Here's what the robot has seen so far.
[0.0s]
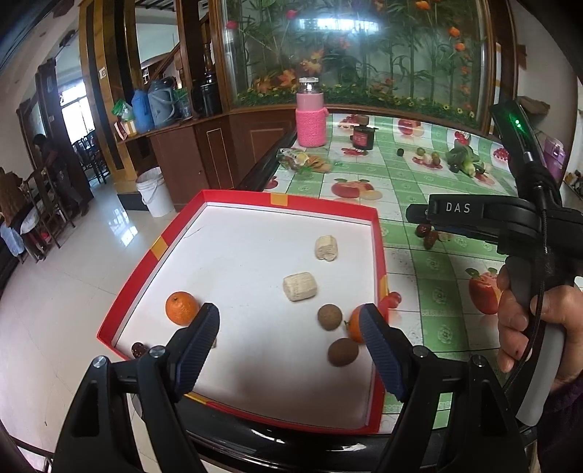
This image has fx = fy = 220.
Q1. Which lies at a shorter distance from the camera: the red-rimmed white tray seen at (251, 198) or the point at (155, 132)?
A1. the red-rimmed white tray seen at (251, 198)

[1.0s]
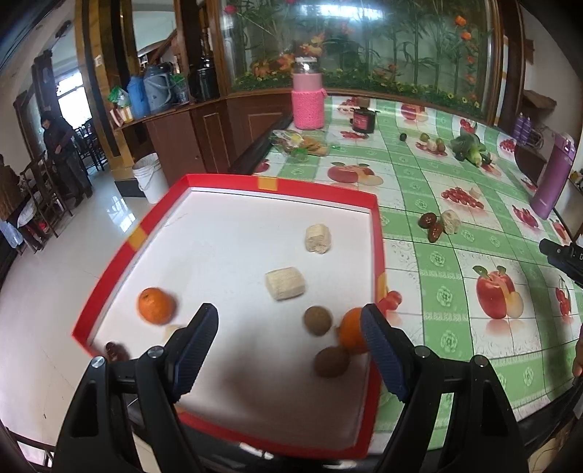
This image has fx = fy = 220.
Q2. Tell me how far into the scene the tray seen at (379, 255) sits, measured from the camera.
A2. roughly 19.8 centimetres

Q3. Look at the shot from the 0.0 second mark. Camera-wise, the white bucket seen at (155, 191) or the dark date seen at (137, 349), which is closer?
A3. the dark date

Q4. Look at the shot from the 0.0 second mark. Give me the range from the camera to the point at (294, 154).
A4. roughly 40.3 centimetres

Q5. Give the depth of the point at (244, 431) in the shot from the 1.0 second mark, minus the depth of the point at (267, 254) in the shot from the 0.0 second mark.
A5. -14.4 centimetres

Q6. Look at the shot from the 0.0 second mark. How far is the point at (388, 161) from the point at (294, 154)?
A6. roughly 23.4 centimetres

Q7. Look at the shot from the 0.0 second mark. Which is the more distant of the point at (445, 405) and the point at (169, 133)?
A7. the point at (169, 133)

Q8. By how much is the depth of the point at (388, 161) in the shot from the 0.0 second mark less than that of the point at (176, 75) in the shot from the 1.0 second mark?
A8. 58.4 centimetres

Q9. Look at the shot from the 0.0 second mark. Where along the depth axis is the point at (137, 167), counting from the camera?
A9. roughly 158.3 centimetres

